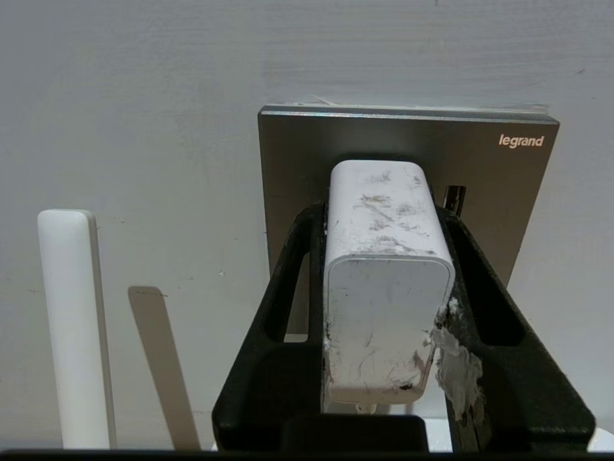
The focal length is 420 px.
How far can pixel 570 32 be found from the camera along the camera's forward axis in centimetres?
10.3

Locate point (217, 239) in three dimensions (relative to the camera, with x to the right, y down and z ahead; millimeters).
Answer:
(-31, 3, 148)

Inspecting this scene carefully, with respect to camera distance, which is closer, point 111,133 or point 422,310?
point 422,310

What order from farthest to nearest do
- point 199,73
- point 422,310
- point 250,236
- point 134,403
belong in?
point 134,403
point 250,236
point 199,73
point 422,310

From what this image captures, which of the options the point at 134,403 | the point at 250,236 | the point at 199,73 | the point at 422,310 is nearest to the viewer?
the point at 422,310

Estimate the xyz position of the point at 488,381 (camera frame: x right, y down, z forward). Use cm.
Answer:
(3.1, 2.6, 6.9)

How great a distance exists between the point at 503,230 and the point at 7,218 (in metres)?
0.167

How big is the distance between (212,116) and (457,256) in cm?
8.0

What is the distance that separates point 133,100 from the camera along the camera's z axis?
0.408ft

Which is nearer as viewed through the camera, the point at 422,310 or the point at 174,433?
the point at 422,310

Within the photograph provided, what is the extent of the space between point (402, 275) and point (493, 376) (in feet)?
0.090

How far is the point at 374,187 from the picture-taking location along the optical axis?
0.351 ft

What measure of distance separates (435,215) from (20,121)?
124 millimetres

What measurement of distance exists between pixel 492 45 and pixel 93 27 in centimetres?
10.5

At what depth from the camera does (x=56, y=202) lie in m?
0.146

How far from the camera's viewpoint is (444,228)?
104mm

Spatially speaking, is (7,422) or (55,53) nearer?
(55,53)

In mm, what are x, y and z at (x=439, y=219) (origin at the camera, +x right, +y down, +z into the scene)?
(35, -3, 107)

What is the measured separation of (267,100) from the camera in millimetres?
120

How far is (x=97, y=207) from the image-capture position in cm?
14.5

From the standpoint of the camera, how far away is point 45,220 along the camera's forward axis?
111 millimetres

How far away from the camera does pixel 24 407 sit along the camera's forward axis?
21.0 centimetres
